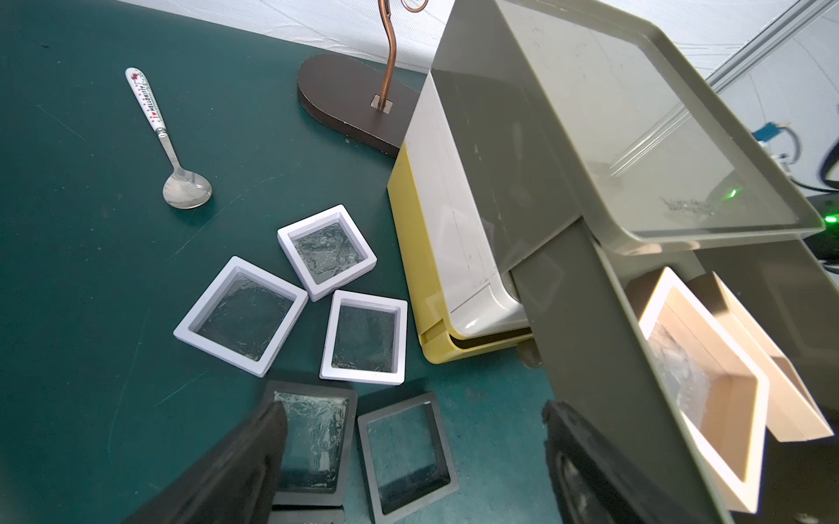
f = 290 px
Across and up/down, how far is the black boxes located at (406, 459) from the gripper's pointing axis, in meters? Left 0.008 m, down 0.156 m.
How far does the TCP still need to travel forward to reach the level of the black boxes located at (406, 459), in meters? Approx. 0.079 m.
